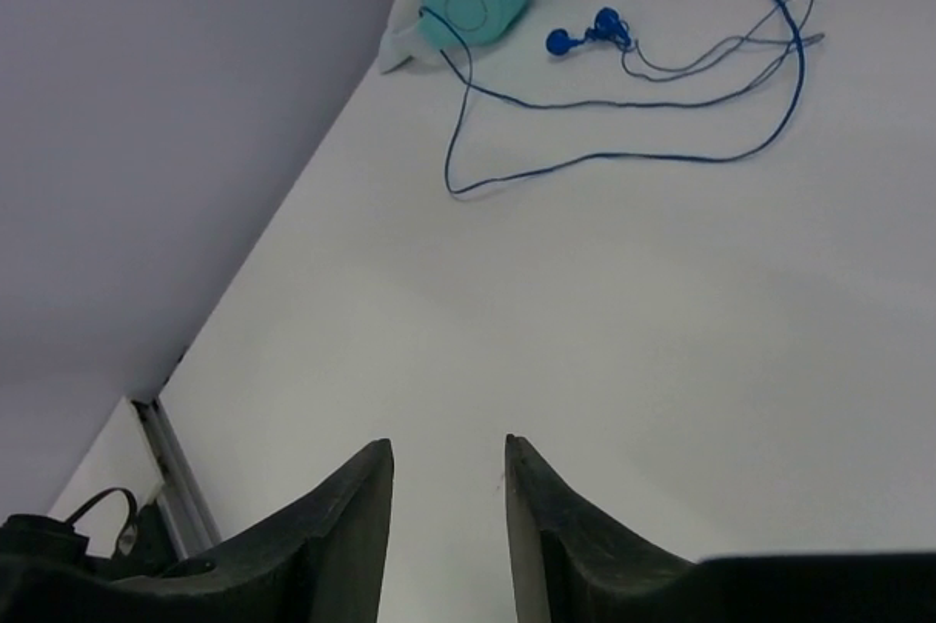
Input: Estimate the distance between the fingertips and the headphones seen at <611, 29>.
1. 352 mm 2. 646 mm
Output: 1
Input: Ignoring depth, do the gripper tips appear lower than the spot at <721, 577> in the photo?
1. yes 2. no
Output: 2
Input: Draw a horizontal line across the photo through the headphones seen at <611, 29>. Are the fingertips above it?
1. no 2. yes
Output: 1
